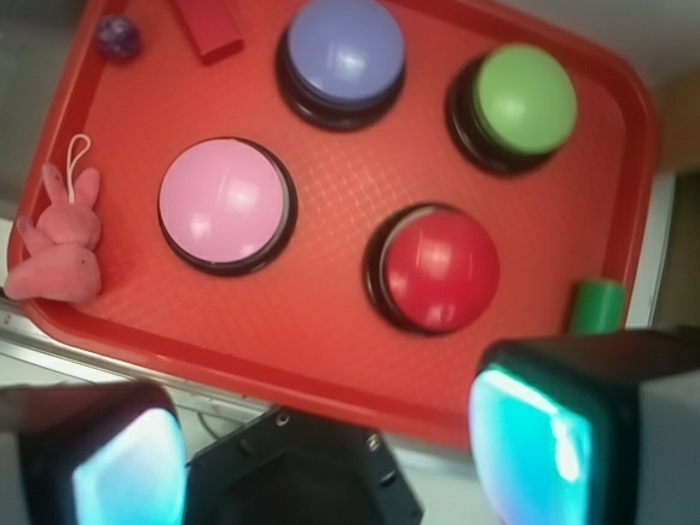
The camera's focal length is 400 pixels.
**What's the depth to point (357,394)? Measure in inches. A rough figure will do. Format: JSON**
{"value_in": 10}

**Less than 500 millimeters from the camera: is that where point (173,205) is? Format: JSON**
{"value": true}

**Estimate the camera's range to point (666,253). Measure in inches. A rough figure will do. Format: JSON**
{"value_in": 12}

